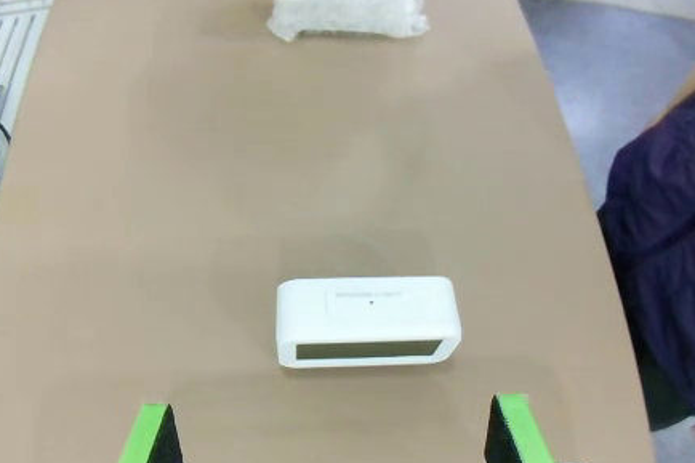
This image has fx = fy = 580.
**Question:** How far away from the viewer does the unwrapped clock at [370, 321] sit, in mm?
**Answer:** 409 mm

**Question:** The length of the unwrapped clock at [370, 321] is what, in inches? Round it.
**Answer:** 5 in

